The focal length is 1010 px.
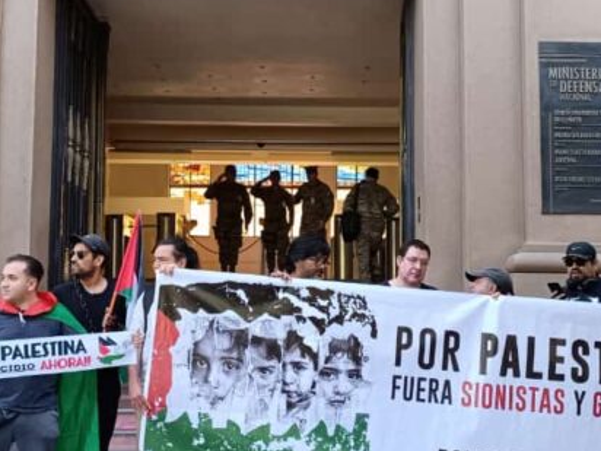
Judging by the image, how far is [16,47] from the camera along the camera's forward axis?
9640mm

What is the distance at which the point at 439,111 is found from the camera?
9.57 metres

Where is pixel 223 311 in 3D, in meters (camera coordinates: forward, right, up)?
(6.01, -0.45, -0.51)

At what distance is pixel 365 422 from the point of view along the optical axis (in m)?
5.82

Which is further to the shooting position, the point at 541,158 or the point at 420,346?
the point at 541,158

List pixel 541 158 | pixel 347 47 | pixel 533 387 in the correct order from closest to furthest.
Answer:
pixel 533 387, pixel 541 158, pixel 347 47

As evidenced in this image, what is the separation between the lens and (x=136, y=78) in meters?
16.9

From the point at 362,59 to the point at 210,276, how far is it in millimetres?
10017

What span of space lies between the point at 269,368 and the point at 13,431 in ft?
4.89

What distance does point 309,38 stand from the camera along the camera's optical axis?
14.2 m

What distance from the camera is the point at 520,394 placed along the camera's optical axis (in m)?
5.75

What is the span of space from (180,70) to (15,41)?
691 cm

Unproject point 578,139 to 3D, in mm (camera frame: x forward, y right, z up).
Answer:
(9214, 2553, 791)

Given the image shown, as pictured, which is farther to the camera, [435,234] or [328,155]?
[328,155]

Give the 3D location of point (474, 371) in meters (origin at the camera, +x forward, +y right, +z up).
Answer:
(5.79, 1.00, -0.84)

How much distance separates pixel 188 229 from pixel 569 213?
16312 mm

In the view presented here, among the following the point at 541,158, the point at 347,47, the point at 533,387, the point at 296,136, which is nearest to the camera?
the point at 533,387

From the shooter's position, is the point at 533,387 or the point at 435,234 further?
the point at 435,234

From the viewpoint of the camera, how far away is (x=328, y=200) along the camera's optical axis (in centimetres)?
1641

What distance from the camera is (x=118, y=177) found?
24.0 meters

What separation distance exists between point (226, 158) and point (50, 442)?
16777 mm

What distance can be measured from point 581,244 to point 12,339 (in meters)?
3.73

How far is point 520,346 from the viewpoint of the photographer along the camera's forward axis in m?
5.79
